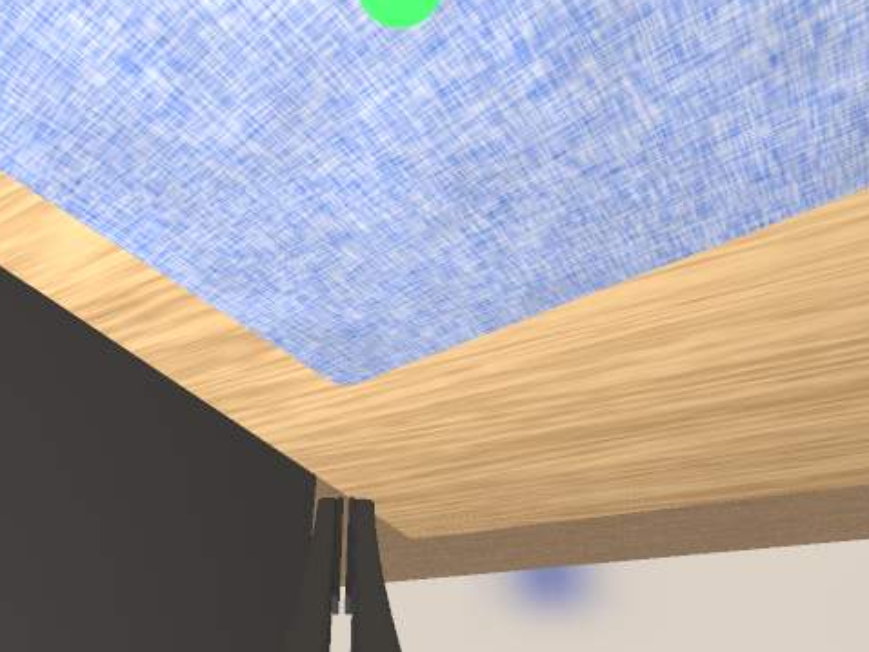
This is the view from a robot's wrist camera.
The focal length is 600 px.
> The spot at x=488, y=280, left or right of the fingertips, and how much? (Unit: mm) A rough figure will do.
84 right
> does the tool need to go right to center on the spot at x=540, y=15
yes
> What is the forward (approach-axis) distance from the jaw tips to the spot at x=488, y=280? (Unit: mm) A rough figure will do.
248
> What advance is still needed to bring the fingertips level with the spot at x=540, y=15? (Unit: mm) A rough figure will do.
210
